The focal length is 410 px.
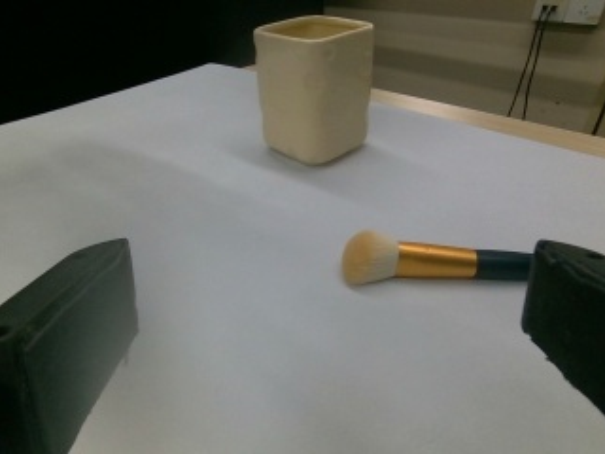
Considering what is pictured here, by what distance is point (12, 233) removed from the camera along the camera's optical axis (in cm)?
30.4

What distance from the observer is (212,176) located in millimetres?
364

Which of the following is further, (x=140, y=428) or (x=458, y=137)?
(x=458, y=137)

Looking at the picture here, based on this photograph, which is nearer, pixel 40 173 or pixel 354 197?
pixel 354 197

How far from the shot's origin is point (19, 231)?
306 mm

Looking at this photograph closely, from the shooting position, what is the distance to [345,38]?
0.315 m

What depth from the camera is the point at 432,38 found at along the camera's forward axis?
143.4 centimetres

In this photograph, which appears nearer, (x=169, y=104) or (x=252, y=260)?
(x=252, y=260)

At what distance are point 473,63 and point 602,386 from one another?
1.543 meters

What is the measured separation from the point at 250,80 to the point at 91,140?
245 millimetres

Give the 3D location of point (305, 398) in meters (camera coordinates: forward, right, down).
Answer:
(0.191, 0.001, 0.080)

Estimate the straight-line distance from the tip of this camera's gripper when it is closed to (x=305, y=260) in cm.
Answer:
15.8

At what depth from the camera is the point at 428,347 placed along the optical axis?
21.2 centimetres

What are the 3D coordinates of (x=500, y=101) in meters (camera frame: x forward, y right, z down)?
(1.402, 0.669, -0.427)

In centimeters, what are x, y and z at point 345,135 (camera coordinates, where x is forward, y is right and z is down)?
(36.6, 3.8, -8.1)

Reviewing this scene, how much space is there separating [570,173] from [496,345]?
214 mm

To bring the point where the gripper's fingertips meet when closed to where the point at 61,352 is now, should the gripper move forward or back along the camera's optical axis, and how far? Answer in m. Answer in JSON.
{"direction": "back", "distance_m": 0.049}

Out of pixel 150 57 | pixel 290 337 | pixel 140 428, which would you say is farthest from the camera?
pixel 150 57

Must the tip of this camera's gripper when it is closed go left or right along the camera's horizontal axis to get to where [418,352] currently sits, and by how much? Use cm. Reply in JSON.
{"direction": "right", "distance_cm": 5.3}

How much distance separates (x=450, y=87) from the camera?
147.6 cm

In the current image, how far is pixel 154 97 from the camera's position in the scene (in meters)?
0.547

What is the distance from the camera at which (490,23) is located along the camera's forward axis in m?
1.306

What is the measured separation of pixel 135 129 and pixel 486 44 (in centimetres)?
127.8

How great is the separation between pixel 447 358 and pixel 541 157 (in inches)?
9.88

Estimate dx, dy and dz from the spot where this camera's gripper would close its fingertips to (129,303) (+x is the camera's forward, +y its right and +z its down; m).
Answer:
(-0.027, -0.042, 0.010)

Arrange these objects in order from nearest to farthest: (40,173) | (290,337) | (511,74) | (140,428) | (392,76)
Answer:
(140,428), (290,337), (40,173), (511,74), (392,76)

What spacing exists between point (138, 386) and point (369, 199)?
0.209m
